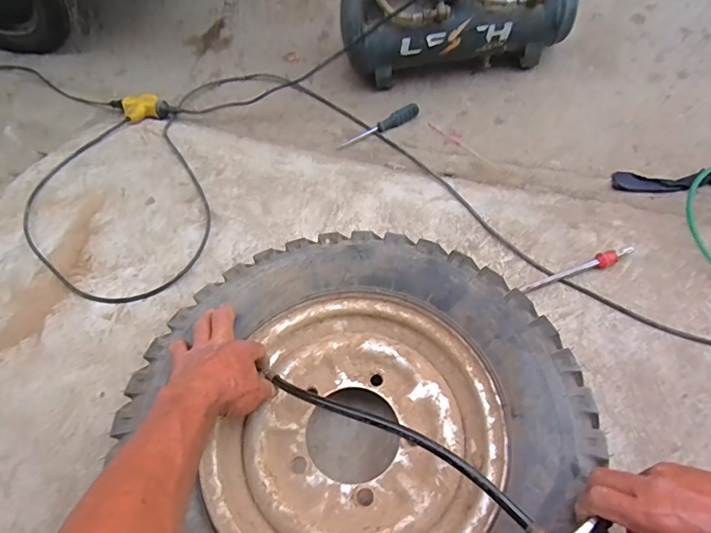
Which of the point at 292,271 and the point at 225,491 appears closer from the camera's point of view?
the point at 225,491

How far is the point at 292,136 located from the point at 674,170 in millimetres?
744

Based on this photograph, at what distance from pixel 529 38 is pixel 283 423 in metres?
0.860

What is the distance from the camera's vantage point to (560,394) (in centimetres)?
51.6

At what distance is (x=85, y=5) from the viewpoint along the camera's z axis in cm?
128.4

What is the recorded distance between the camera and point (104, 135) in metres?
1.014

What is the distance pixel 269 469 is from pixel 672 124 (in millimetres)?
950

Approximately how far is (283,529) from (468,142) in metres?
0.773

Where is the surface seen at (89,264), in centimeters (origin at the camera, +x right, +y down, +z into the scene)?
(-45.9, -0.4, 81.4)

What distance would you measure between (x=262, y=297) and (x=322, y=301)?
0.255 feet

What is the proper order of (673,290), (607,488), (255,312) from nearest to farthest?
(607,488) < (255,312) < (673,290)

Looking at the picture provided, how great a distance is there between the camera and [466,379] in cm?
56.2

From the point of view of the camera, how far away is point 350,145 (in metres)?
0.987

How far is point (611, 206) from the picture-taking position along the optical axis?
0.851m

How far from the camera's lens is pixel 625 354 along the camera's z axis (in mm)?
666

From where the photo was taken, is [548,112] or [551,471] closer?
[551,471]

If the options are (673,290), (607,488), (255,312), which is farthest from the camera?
(673,290)

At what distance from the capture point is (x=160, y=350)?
581 mm

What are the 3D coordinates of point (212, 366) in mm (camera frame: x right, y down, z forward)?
(-136, 95, 448)

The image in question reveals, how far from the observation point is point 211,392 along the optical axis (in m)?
0.418

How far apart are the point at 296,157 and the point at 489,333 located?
1.894ft

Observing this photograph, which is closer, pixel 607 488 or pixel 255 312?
pixel 607 488

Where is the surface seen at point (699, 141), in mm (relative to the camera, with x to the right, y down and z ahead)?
(658, -239, 913)
